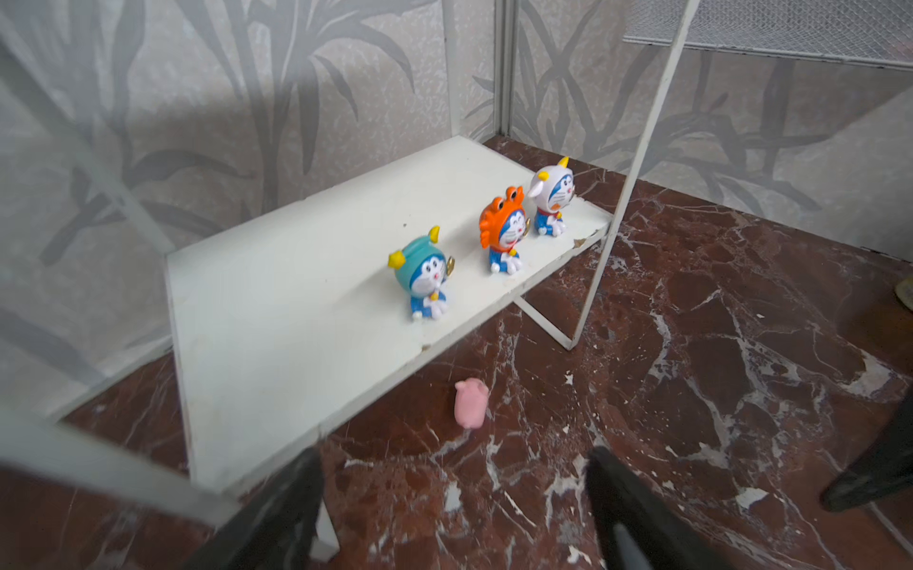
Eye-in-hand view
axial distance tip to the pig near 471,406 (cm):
15.8
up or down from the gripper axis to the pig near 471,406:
down
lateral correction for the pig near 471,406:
right
